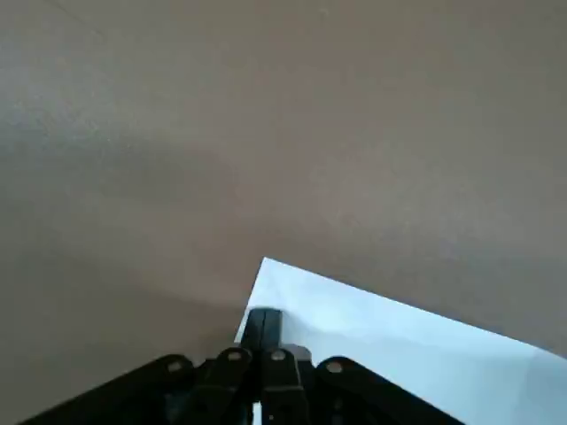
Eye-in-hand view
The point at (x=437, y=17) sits 0.160 m from the camera.
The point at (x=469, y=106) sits 0.164 m from the camera.
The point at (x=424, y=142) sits 0.162 m from the camera.
